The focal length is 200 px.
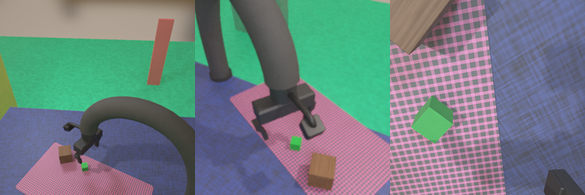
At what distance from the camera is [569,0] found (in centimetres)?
19.0

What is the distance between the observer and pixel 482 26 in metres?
0.182

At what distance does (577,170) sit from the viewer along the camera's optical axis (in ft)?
0.876

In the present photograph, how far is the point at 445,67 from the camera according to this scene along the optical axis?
0.620ft

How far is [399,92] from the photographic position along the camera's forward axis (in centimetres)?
19.0

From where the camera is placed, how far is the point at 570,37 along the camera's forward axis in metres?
0.202

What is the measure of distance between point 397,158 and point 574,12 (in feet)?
0.770

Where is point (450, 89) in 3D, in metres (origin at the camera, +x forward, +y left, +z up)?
(0.198, 0.039, 0.008)

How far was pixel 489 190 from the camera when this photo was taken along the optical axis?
257 millimetres

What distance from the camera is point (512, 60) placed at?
0.659 feet

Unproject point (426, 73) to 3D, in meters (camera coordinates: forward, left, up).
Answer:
(0.188, 0.061, 0.023)

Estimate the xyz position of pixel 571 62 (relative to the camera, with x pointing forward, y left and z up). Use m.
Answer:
(0.212, -0.078, 0.033)

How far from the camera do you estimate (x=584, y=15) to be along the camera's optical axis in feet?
0.646
